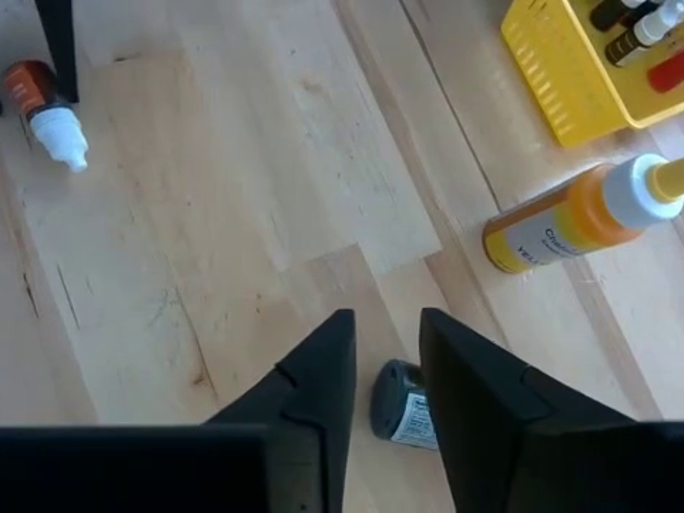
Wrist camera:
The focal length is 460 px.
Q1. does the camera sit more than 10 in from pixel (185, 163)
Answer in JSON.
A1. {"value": false}

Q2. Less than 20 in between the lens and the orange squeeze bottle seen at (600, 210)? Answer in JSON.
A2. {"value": true}

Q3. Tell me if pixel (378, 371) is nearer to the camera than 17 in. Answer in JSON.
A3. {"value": true}

